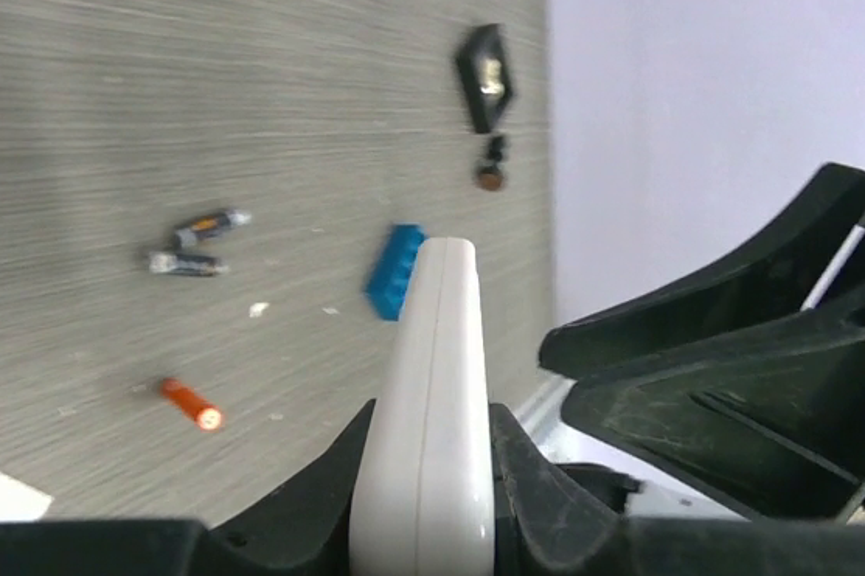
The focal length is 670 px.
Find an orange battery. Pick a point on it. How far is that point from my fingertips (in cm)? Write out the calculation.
Where the fingertips would meet: at (428, 412), depth ≈ 14.9 cm
Orange battery: at (207, 416), depth ≈ 30.7 cm
Forward = object depth - fingertip depth = 30.7 - 14.9 = 15.8 cm
Right of the fingertips ≈ -10.5 cm
Down from the fingertips ≈ 2.2 cm
Straight-line distance = sqrt(forward^2 + right^2 + down^2) = sqrt(15.8^2 + (-10.5)^2 + 2.2^2) = 19.1 cm
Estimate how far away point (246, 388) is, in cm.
35.8
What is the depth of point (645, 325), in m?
0.23
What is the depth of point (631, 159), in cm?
77.0
